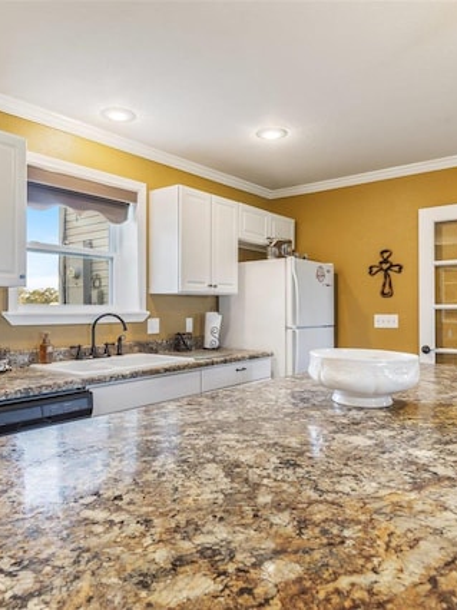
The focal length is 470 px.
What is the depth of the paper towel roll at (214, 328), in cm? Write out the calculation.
Opposite edges: (213, 311), (211, 349)
Physical size: about 31.4 cm
Size in the image = sqrt((213 - 211)^2 + (349 - 311)^2) = 38 px
Depth = focal length * physical size / size in the image = 470 * 31.4 / 38 = 388.4 cm
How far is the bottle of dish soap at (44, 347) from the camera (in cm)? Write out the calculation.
Opposite edges: (44, 332), (44, 363)
Physical size: about 18.6 cm
Size in the image = 363 - 332 = 31 px
Depth = focal length * physical size / size in the image = 470 * 18.6 / 31 = 282.0 cm
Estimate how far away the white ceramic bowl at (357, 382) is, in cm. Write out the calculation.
Opposite edges: (307, 372), (419, 378)
Physical size: about 33.2 cm
Size in the image = sqrt((419 - 307)^2 + (378 - 372)^2) = 112 px
Depth = focal length * physical size / size in the image = 470 * 33.2 / 112 = 139.3 cm
